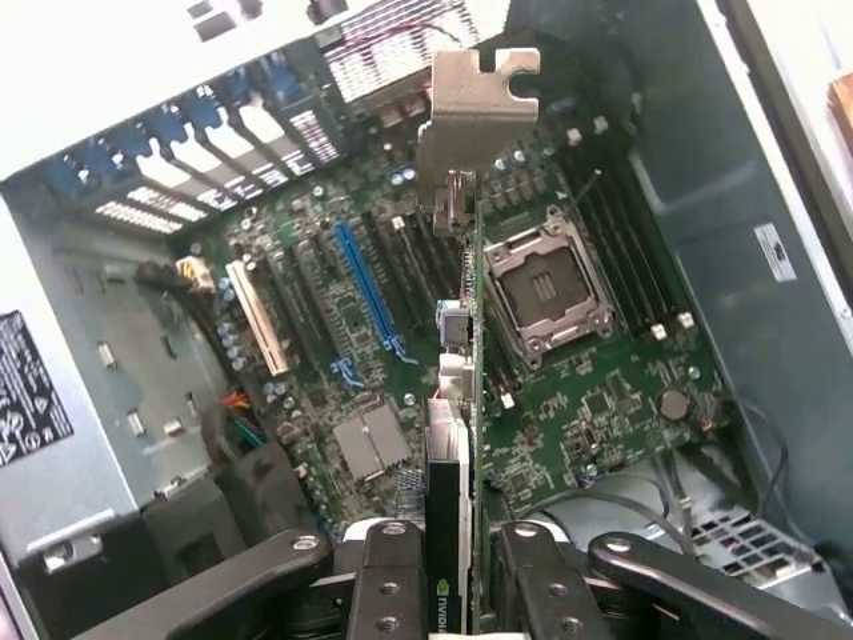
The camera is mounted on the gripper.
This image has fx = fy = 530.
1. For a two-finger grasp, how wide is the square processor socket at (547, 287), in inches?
2.9in
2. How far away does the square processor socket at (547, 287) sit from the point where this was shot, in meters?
0.374m
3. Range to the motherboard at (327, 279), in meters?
0.382m
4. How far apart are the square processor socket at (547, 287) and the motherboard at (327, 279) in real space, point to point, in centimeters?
15.8cm
